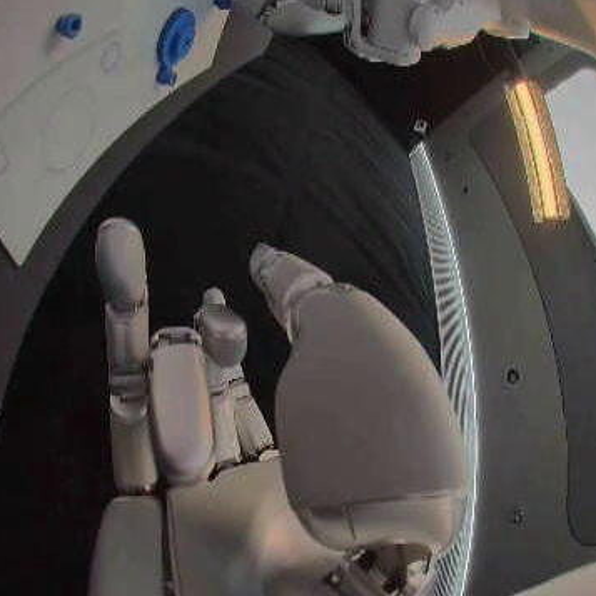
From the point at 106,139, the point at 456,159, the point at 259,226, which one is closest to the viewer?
the point at 106,139

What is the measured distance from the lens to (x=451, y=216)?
1967mm

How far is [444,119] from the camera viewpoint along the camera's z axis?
249.6cm

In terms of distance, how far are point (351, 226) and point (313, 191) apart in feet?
0.857

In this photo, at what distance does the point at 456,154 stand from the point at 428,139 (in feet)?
2.578

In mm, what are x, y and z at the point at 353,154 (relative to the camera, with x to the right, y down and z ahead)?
(422, -873, 1572)

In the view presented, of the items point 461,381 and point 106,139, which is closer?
point 106,139

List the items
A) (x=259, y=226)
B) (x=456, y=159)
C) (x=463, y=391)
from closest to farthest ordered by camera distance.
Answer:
(x=259, y=226) < (x=463, y=391) < (x=456, y=159)

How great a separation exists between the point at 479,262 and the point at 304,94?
1744mm

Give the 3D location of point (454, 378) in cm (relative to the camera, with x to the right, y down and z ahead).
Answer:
(106.4, 40.0, 126.8)

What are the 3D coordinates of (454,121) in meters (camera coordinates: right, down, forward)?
(2.077, -1.914, 2.277)

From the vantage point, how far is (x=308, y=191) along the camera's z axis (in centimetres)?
106.5

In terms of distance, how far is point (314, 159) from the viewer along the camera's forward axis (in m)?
1.215

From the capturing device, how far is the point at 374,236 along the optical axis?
4.322 feet

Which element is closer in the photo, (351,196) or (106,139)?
(106,139)

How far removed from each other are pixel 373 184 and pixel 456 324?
1042mm

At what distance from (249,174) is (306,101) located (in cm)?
101.6

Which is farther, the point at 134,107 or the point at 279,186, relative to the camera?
the point at 279,186

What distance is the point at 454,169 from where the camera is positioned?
2106 millimetres

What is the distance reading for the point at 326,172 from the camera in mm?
1233

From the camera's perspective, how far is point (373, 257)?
121.6 cm

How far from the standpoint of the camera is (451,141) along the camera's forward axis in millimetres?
2266

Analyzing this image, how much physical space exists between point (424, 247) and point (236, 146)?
1.737 m
